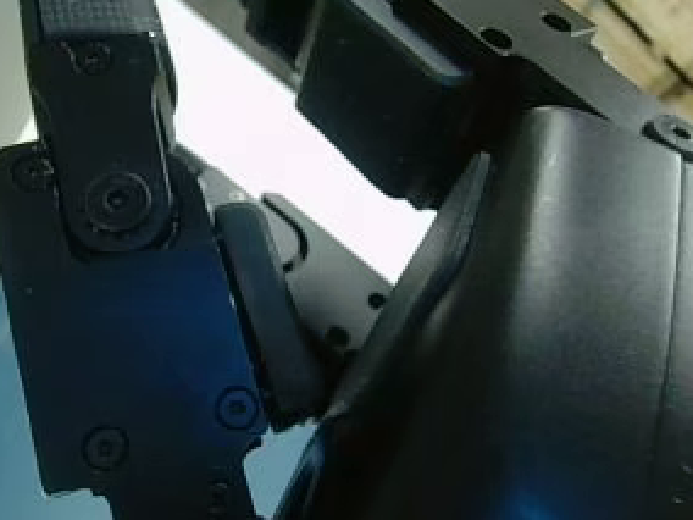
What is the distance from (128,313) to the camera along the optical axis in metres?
0.074

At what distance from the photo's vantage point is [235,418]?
0.243 feet

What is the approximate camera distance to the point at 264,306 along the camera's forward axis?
8.2 centimetres

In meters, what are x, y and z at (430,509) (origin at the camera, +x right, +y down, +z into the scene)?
(0.006, 0.019, 0.055)

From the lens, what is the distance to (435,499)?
55 mm

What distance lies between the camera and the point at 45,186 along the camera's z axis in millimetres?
76

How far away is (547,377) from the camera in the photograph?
0.058 m

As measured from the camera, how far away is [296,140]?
41.0 centimetres

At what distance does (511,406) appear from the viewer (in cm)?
5.7

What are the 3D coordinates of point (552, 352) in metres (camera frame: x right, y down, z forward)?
(0.016, 0.007, 0.060)

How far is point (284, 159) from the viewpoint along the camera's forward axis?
38.8 centimetres
